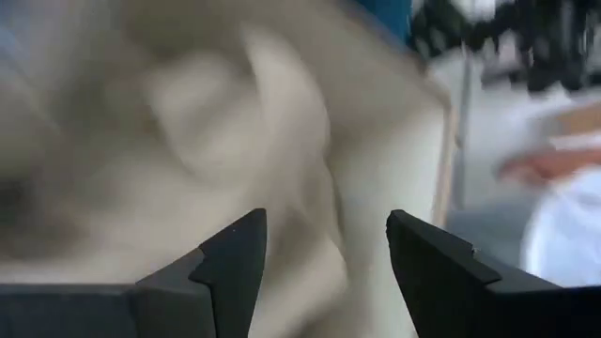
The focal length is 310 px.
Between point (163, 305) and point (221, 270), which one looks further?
point (221, 270)

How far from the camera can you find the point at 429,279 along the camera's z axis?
7.6 cm

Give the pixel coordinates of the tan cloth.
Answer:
(188, 141)

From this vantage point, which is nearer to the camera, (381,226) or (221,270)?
(221,270)

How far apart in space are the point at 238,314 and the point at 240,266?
12mm

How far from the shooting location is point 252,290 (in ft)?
0.280

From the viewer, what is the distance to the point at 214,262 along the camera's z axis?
0.067 metres

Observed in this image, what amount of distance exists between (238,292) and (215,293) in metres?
0.016

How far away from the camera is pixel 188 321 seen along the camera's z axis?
0.048 m

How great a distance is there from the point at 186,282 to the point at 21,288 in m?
0.027

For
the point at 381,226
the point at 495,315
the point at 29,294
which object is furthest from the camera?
the point at 381,226

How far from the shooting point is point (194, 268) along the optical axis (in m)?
0.064

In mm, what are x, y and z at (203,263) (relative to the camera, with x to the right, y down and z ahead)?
(-22, 20, 66)

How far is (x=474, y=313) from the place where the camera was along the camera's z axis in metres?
0.060

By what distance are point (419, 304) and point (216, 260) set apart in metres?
0.056

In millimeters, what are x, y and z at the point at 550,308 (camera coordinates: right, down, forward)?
(36, 20, 44)

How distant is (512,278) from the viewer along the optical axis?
60 mm

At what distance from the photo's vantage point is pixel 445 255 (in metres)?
0.070
